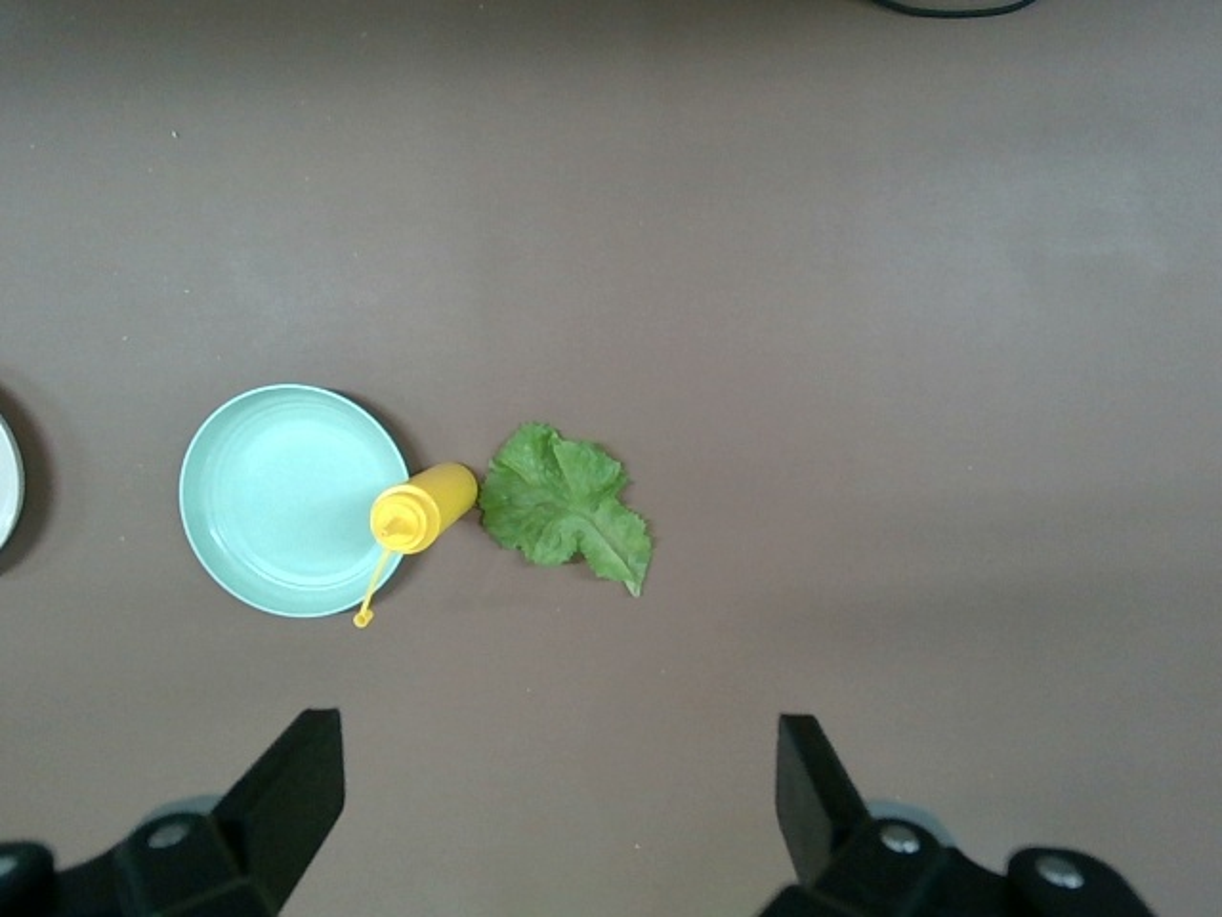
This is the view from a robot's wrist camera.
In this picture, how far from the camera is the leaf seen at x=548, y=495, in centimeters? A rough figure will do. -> 63 centimeters or so.
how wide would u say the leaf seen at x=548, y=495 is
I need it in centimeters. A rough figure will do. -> Best guess: 14 centimeters.
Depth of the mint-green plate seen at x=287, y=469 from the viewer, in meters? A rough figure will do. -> 0.63 meters from the camera.
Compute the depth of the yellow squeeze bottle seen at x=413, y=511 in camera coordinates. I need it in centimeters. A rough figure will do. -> Roughly 49 centimeters from the viewpoint.
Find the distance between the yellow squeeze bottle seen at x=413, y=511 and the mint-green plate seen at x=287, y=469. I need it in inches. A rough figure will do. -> Close to 8 inches.
